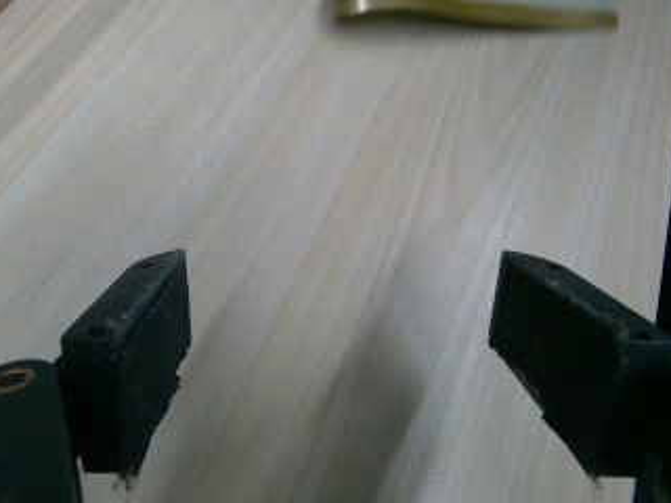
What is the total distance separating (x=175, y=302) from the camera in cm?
8.3

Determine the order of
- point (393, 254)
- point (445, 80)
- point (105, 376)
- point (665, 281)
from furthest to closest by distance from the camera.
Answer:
point (665, 281) → point (445, 80) → point (393, 254) → point (105, 376)

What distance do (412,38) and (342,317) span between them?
108 mm

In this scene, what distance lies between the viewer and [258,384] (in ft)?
0.377

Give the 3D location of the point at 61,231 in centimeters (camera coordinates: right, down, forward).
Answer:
(-7.4, -0.5, 11.7)

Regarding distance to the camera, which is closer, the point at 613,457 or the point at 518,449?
the point at 613,457

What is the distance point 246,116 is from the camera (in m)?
0.142

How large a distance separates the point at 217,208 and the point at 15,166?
0.189 ft

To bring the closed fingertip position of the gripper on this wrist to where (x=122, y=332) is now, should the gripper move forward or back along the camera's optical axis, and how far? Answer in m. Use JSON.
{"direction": "back", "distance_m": 0.049}

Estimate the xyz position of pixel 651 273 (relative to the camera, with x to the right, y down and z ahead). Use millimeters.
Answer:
(101, 7, 153)

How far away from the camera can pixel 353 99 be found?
153 millimetres

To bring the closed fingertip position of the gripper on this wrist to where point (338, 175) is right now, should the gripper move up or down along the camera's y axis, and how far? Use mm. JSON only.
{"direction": "up", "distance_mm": 30}

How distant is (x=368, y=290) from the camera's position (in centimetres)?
13.0

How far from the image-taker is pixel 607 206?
6.28 inches

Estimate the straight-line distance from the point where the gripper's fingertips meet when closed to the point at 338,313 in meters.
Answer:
0.017

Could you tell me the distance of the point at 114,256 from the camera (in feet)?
0.387

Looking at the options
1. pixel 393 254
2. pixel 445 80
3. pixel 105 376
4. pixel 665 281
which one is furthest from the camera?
pixel 665 281

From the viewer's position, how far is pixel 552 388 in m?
0.080

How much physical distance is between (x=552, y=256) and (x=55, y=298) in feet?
0.476

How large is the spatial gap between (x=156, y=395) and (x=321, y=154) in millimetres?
92

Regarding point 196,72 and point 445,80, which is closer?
point 196,72

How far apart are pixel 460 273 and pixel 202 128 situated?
9.0 cm

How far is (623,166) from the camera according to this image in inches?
6.60

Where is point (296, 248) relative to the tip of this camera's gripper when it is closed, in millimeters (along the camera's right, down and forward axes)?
(-13, -7, 17)

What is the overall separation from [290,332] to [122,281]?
2.10 inches

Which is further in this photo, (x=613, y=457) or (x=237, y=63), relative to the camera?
(x=237, y=63)

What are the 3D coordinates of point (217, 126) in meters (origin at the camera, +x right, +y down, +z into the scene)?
(-0.037, -0.039, 0.138)
